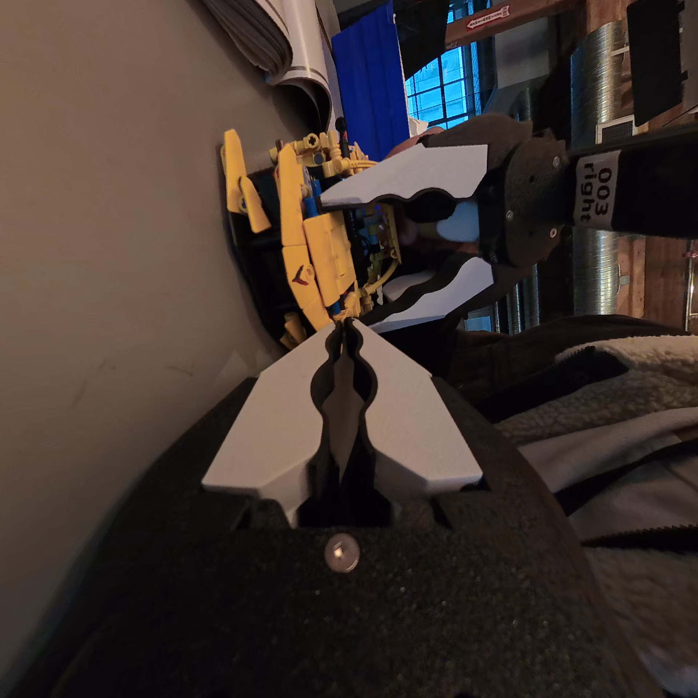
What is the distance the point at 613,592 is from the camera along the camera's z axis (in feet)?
0.54

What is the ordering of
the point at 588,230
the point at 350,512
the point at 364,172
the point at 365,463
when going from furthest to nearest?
the point at 588,230
the point at 365,463
the point at 350,512
the point at 364,172

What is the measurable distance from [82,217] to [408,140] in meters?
0.19

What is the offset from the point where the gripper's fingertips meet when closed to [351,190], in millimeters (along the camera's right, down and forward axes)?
(1, -62, -12)

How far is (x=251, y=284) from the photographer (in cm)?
13.8

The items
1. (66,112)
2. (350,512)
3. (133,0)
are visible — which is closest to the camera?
(66,112)

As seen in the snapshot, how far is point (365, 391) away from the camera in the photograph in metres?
0.10

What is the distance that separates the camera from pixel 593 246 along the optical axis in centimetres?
309.2

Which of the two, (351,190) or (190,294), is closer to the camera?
(190,294)

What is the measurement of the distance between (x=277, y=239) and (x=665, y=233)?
0.575 feet

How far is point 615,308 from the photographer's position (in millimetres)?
3160

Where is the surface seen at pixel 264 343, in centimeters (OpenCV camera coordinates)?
(-4.2, -0.3, 14.8)

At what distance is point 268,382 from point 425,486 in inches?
2.17

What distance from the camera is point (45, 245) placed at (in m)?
0.06

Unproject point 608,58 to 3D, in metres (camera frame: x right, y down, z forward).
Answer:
(2.370, -2.652, 2.672)

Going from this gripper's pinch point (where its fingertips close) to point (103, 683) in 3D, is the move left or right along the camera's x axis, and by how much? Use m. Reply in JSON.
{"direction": "left", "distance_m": 0.031}

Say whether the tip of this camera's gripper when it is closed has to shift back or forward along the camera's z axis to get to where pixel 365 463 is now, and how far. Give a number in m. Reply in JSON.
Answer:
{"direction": "forward", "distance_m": 0.109}

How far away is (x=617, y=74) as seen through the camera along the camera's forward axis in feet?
8.84

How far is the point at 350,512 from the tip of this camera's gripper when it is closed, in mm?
142

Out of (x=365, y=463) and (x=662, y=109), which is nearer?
(x=365, y=463)

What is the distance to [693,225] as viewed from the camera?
122mm

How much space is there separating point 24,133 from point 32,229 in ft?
0.07

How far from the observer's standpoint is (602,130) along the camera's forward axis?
2.71 m

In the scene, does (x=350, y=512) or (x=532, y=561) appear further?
(x=350, y=512)

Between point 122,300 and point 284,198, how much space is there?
0.07m

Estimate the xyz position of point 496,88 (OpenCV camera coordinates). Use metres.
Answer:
(2.254, -3.998, 4.489)
